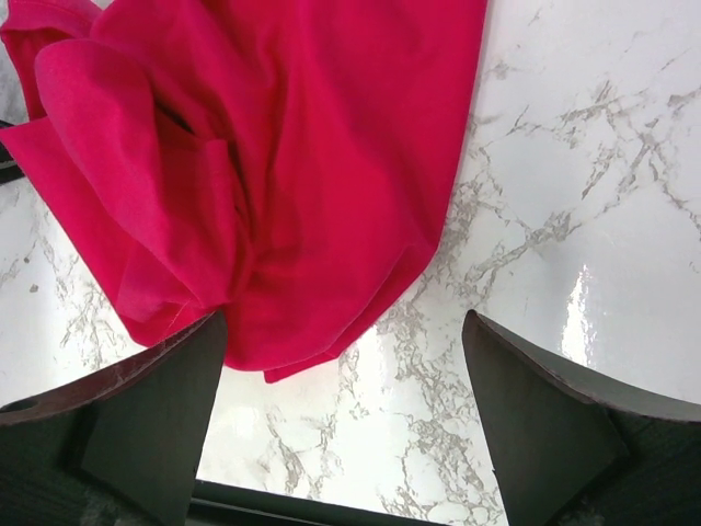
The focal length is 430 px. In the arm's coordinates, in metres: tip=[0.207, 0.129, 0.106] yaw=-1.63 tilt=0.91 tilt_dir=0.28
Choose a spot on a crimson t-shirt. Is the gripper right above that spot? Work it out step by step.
Crimson t-shirt: at (274, 164)
Where the gripper would land: (412, 297)
Gap right in the image: about -0.077 m
Gap up in the image: about 0.076 m
Image right, in the arm's axes = (cos(yaw), sin(yaw)) = (cos(-1.63), sin(-1.63)) = (-0.059, -0.998)
Image up, in the arm's axes = (-sin(yaw), cos(yaw)) = (0.998, -0.059)
Move = gap right * image right + gap up * image up = -0.077 * (-0.059, -0.998) + 0.076 * (0.998, -0.059) = (0.080, 0.072) m
Target = tip + move = (0.207, 0.129) + (0.080, 0.072) = (0.287, 0.201) m
Distance to move = sqrt(0.080^2 + 0.072^2) = 0.108 m
Lined up (within 0.02 m)? 0.108 >= 0.02, so no
